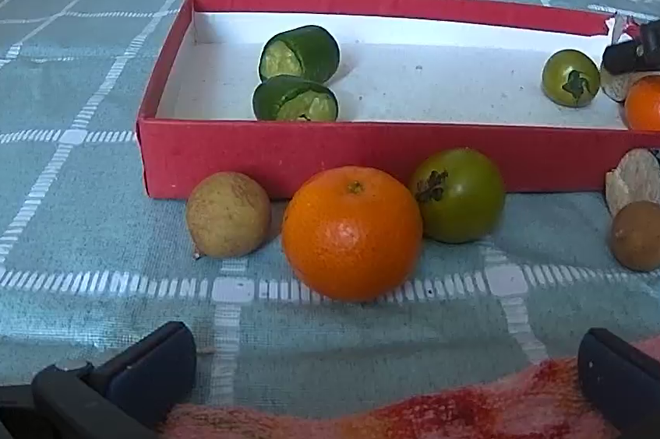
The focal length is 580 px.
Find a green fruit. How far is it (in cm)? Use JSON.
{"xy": [457, 186], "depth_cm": 19.2}
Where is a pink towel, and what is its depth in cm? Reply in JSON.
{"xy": [453, 432], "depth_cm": 12.3}
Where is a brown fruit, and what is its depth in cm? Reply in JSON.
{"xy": [644, 228], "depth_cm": 19.6}
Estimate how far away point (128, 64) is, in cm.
32.2
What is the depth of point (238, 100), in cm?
28.1
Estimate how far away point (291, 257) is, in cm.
16.6
